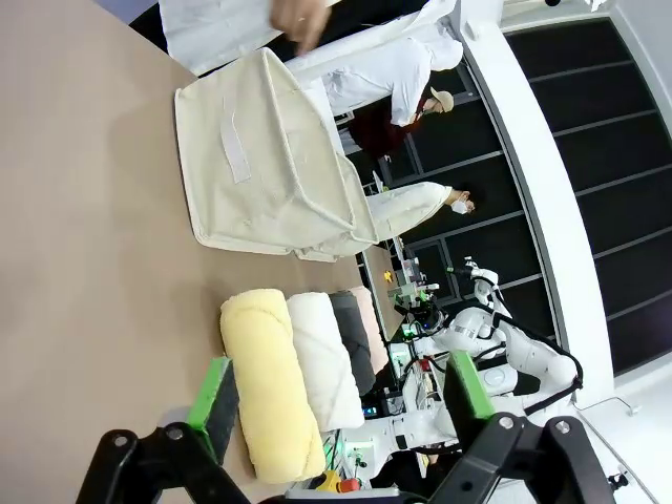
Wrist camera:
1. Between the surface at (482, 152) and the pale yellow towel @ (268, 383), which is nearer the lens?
The pale yellow towel @ (268, 383), by the look of it.
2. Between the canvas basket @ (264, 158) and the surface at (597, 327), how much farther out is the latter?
It's 3.082 m farther away.
